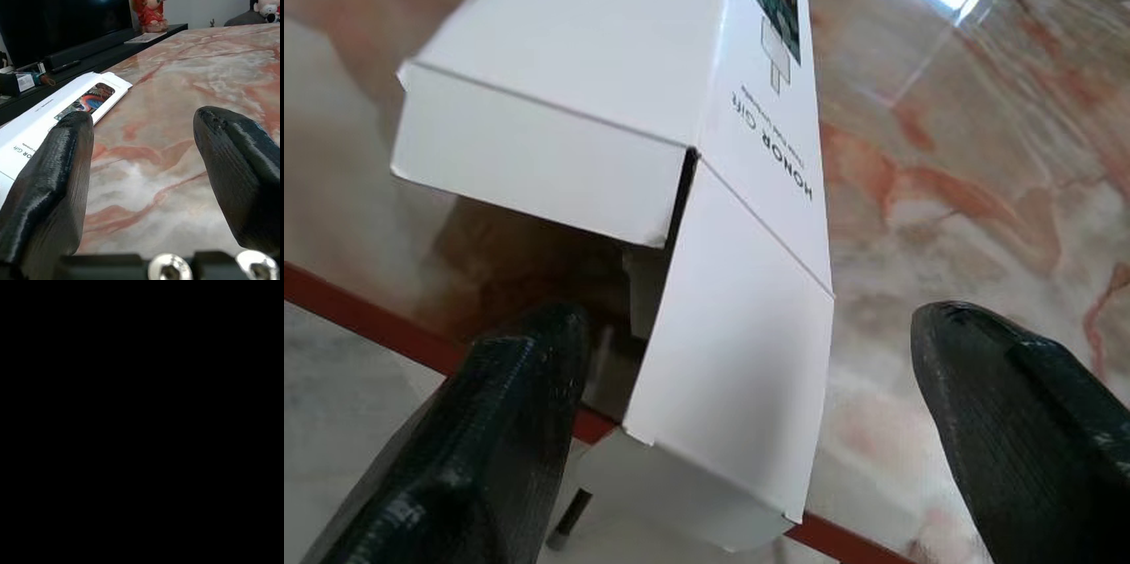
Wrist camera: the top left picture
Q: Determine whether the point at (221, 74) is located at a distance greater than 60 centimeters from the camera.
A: No
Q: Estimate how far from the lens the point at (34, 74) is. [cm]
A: 105.4
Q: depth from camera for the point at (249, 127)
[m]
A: 0.071
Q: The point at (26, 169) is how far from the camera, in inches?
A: 2.4
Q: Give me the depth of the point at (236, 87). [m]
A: 0.366
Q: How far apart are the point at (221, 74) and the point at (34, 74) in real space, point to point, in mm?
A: 913
